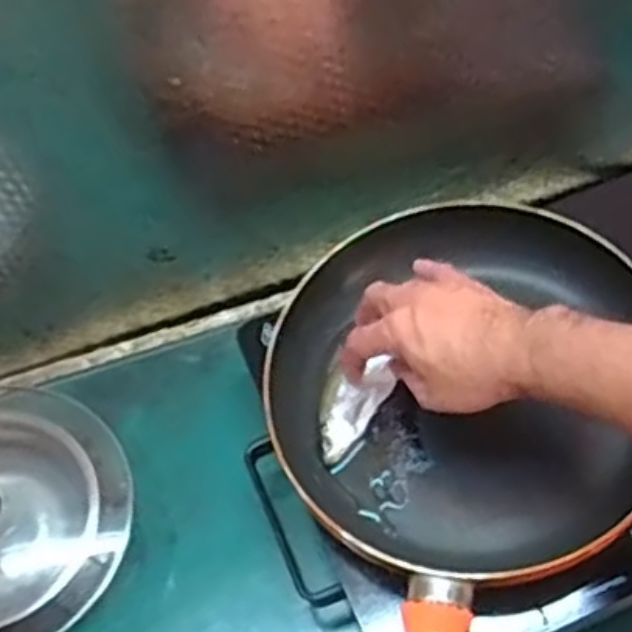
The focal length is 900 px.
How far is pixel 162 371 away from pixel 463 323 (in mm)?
320

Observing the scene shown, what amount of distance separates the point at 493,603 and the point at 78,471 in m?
0.325

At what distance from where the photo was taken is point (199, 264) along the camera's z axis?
79.5cm

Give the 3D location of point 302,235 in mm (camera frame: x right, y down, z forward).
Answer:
(-9, -64, 784)

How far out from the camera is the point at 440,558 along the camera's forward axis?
590mm

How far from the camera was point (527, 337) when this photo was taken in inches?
20.54

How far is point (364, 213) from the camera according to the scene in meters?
0.778

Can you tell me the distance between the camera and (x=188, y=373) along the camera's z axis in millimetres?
789

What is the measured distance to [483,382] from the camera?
53.6 cm

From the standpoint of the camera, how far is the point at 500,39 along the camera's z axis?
0.683 m

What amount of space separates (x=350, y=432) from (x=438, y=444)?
64mm

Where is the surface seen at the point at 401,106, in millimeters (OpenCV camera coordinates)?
(66, -151, 699)

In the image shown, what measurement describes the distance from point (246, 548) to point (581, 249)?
347 mm

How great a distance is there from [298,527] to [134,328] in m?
0.253

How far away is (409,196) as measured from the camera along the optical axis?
0.787 metres

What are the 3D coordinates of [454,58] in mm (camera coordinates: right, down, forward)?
(102, -181, 679)

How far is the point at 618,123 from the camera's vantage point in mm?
811

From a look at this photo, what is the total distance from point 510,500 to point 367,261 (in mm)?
217
